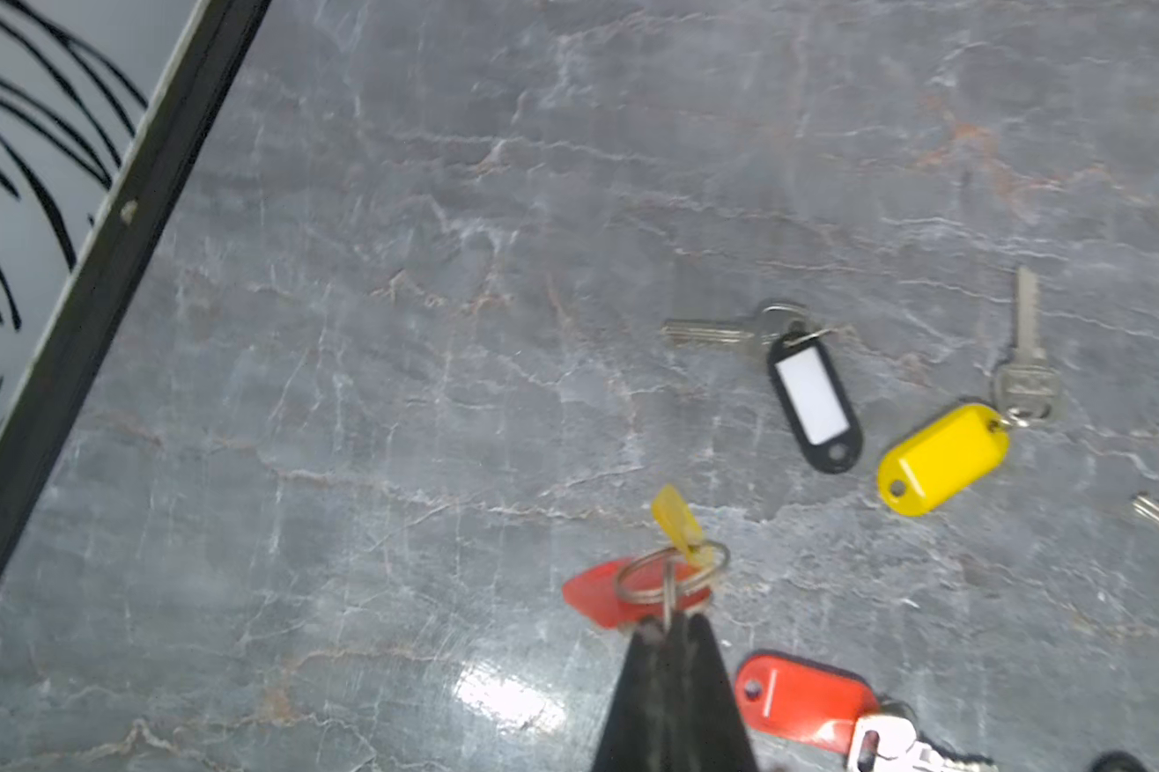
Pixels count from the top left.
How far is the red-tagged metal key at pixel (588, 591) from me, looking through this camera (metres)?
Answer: approx. 0.201 metres
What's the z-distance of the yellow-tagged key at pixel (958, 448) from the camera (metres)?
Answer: approx. 0.204 metres
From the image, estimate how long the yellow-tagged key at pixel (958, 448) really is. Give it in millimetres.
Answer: approx. 48 millimetres
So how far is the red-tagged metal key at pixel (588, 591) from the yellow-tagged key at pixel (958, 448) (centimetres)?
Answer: approx. 13.5 centimetres
